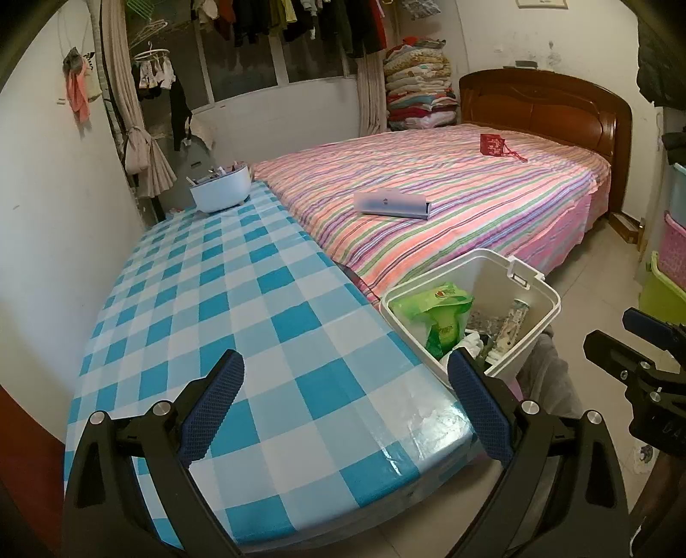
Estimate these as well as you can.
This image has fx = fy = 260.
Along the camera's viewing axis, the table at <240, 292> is 0.41 m out.
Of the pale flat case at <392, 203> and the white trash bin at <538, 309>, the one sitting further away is the pale flat case.
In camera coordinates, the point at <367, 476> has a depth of 0.17 m.
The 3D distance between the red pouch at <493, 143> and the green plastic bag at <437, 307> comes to 1.00 m.
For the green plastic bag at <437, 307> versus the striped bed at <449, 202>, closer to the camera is the green plastic bag.
